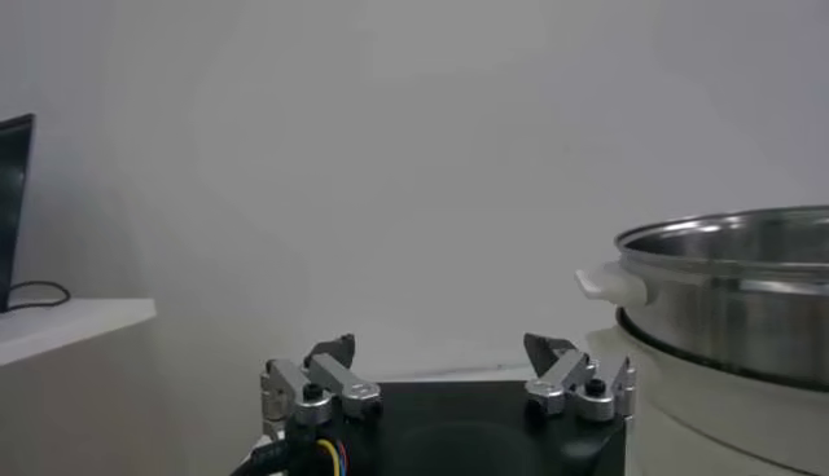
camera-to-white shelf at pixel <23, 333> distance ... 35.7 cm
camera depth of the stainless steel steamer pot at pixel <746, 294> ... 25.2 cm
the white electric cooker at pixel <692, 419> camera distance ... 29.5 cm
